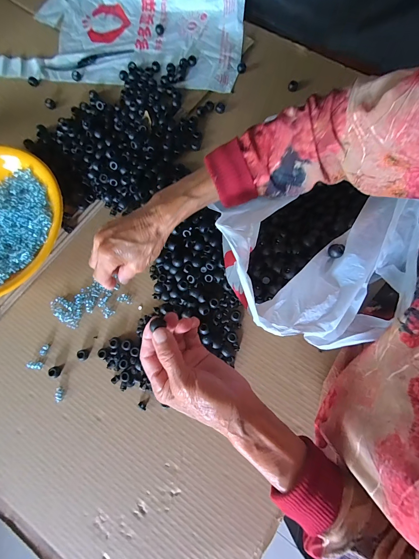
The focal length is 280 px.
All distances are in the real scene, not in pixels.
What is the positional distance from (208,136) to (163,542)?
0.574m

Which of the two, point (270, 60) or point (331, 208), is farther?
point (270, 60)

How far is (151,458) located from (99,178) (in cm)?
40.4

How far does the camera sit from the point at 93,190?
0.426 metres

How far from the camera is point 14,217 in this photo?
40.3 centimetres

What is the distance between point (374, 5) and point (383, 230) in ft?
1.241

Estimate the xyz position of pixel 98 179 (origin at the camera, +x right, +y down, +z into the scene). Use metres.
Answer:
(-0.173, -0.154, 0.423)

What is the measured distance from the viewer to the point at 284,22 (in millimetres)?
510

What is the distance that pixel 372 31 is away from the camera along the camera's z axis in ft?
1.493

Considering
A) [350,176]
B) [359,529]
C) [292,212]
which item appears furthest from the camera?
[292,212]

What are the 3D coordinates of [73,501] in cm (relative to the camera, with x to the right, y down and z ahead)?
(-17.0, 27.6, 33.3)

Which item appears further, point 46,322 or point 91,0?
point 91,0

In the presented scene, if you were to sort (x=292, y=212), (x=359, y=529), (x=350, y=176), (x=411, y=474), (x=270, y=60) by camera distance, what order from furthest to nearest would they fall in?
1. (x=270, y=60)
2. (x=292, y=212)
3. (x=350, y=176)
4. (x=359, y=529)
5. (x=411, y=474)

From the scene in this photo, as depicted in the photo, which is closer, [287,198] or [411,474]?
[411,474]

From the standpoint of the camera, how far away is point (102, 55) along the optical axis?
1.653ft

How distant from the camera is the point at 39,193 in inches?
15.94

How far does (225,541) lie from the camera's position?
32.4 cm

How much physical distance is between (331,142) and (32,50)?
606mm

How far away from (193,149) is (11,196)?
11.54 inches

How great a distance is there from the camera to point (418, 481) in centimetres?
19.0

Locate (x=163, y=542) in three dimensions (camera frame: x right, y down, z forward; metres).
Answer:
(-0.055, 0.313, 0.324)

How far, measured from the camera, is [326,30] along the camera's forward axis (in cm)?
48.5

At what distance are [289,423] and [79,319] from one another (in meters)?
0.318
